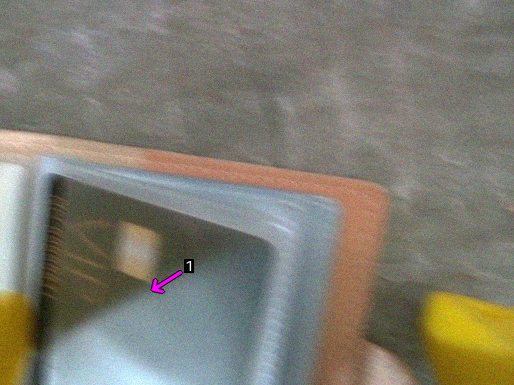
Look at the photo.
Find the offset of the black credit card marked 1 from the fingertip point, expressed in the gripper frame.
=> Left by 0.017 m, up by 0.010 m and back by 0.003 m.
